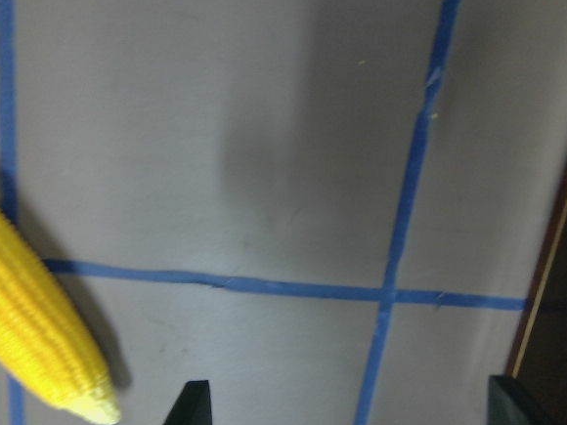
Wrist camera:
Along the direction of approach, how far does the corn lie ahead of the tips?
9 centimeters
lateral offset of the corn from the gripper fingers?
left: 16 centimeters
